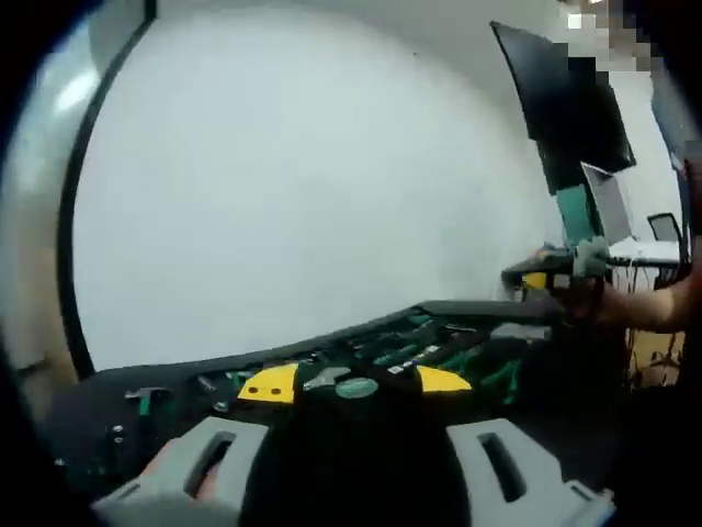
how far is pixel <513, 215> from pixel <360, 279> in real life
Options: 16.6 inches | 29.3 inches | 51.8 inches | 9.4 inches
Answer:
51.8 inches
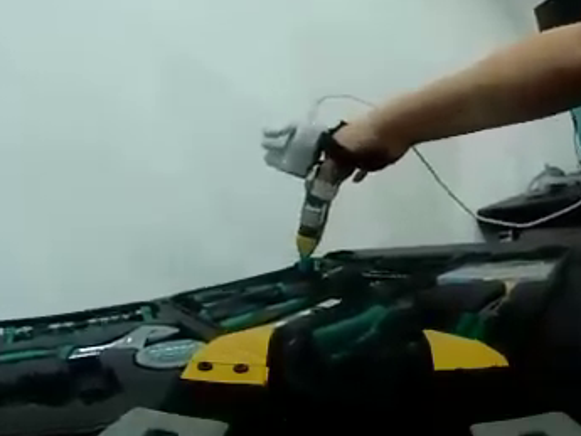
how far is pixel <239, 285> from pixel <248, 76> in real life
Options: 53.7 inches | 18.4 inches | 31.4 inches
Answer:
18.4 inches
